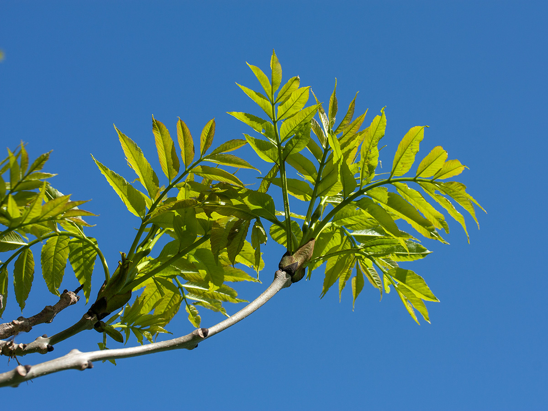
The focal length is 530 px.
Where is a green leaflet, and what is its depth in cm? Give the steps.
Pixel: (372, 146)
Edges: (364, 181), (382, 108)
Span in the image = sqrt((382 - 364)**2 + (181 - 108)**2) = 75 px
True span ~ 5.8 cm
Distance from the camera = focal length * true span / span in the image = 530 * 5.8 / 75 = 41.0 cm
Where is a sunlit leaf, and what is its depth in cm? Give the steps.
Pixel: (138, 164)
Edges: (114, 126), (156, 193)
Span in the image = sqrt((156 - 114)**2 + (193 - 126)**2) = 79 px
True span ~ 6.3 cm
Distance from the camera = focal length * true span / span in the image = 530 * 6.3 / 79 = 42.3 cm
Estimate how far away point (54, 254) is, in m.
0.442
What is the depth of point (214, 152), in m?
0.445
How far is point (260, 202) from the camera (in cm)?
40.9
